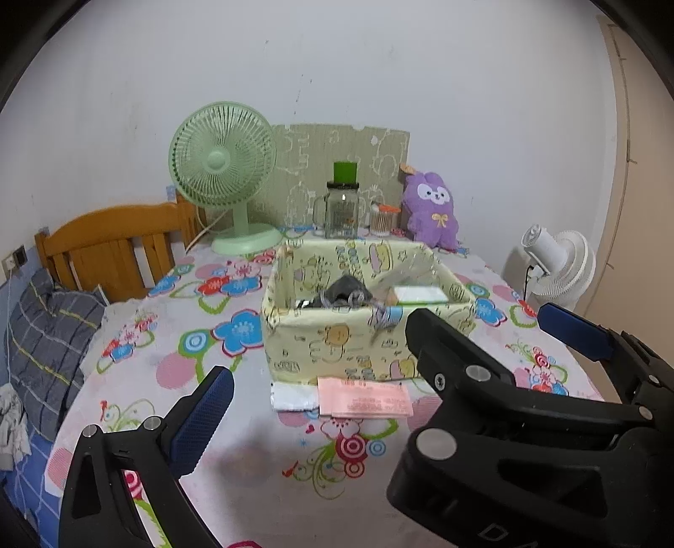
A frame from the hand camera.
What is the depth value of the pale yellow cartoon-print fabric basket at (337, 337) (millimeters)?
210 mm

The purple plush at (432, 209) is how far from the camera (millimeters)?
572 mm

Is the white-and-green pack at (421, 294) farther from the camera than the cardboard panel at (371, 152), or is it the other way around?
the cardboard panel

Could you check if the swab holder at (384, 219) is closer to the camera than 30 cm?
no

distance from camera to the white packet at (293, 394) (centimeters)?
22.4 cm

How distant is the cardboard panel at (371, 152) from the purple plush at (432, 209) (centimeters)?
22.0 cm

